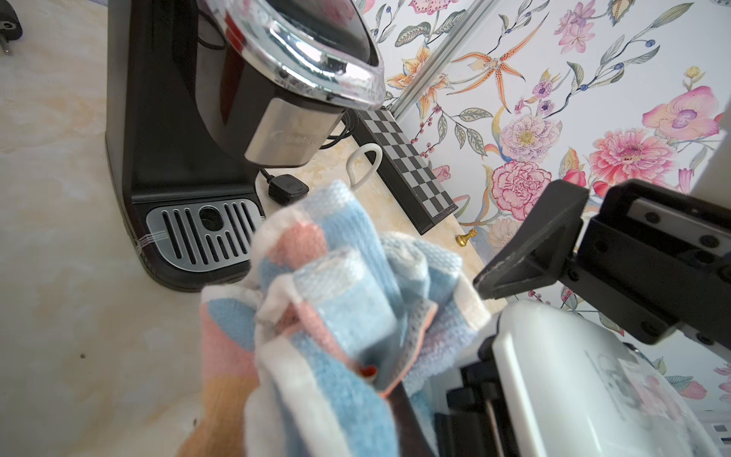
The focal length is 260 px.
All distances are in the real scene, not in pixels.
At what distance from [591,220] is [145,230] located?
0.323 m

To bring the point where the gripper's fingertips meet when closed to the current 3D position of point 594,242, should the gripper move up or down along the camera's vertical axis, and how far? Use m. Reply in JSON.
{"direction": "up", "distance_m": 0.040}

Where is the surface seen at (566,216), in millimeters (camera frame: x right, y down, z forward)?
(105, -3, 131)

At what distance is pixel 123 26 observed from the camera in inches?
6.03

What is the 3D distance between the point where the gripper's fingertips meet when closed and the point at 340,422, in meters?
0.050

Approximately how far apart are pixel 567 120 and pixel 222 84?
71.3 cm

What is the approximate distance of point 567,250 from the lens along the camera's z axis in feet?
0.483

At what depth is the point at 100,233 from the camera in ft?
0.711

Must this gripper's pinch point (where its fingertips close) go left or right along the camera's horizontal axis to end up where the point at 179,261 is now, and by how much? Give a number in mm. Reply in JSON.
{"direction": "left", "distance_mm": 157}

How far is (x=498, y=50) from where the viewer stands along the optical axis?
2.159 ft

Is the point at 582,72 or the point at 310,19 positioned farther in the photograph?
the point at 582,72

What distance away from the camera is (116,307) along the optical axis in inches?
7.84

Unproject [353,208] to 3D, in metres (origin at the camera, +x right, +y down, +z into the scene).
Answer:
(-0.002, -0.003, 0.065)

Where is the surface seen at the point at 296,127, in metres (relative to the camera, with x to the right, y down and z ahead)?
(-0.035, -0.047, 0.137)

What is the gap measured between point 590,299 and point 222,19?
8.78 inches

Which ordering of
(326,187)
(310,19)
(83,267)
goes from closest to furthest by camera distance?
(326,187)
(310,19)
(83,267)

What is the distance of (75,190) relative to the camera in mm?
221

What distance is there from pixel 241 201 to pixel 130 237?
0.325ft

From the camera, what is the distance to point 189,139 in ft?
0.692

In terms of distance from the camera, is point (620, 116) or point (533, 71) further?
point (533, 71)

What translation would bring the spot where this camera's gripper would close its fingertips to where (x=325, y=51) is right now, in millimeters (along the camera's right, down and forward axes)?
(-16, -119, 15)

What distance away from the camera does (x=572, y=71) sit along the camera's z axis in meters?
0.564

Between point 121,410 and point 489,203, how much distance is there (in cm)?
75.6

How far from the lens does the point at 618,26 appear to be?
1.676ft

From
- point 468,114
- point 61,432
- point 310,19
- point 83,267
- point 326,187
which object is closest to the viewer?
point 326,187

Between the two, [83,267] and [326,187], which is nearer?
[326,187]

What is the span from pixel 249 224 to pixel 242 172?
0.054 m
